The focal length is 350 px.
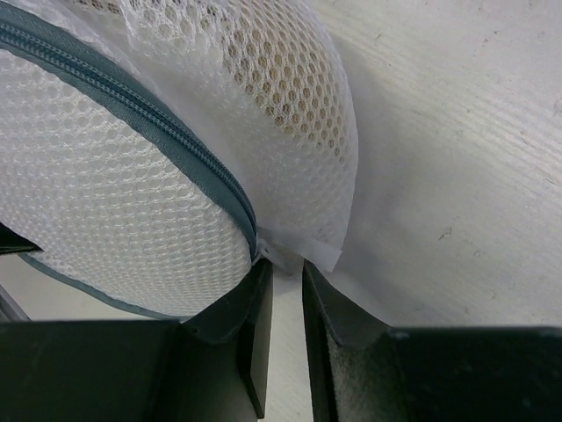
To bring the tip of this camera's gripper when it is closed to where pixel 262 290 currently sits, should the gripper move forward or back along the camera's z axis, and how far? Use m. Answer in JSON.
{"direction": "back", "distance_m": 0.040}

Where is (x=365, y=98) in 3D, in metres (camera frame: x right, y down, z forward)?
(0.036, -0.055, 0.161)

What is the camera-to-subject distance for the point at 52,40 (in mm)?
93

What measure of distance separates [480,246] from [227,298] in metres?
0.113

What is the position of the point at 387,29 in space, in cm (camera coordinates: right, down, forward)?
(4.4, -8.3, 15.3)

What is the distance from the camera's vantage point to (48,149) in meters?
0.107

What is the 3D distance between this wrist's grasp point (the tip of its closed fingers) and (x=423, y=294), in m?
0.069

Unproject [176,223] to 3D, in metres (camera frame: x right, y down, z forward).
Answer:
(-0.039, 0.002, 0.120)

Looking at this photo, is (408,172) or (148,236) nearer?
(148,236)

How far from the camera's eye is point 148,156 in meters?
0.105

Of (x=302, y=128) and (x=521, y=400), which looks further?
(x=302, y=128)

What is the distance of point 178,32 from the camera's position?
0.332 ft

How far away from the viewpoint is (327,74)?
126mm

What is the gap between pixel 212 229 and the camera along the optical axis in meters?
0.121

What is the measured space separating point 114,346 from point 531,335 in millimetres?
41

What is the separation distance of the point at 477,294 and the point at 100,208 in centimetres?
15.7

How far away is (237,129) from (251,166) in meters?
0.015

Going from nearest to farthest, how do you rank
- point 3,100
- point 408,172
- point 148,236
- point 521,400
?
point 521,400 < point 3,100 < point 148,236 < point 408,172

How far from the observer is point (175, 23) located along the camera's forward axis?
3.96 inches

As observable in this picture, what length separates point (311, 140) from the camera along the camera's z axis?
12.7 cm

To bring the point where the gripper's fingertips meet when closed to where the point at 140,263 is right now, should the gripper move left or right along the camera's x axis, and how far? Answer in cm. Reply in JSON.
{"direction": "left", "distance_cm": 5.8}

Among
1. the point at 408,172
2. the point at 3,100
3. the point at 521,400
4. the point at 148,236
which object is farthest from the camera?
the point at 408,172

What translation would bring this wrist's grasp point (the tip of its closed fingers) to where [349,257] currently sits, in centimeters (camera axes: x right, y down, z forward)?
(3.2, 0.3, 2.5)

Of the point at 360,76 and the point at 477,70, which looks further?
the point at 360,76

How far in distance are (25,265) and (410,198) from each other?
1.101 feet

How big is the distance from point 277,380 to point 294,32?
0.183 meters

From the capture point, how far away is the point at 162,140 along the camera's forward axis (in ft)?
0.339
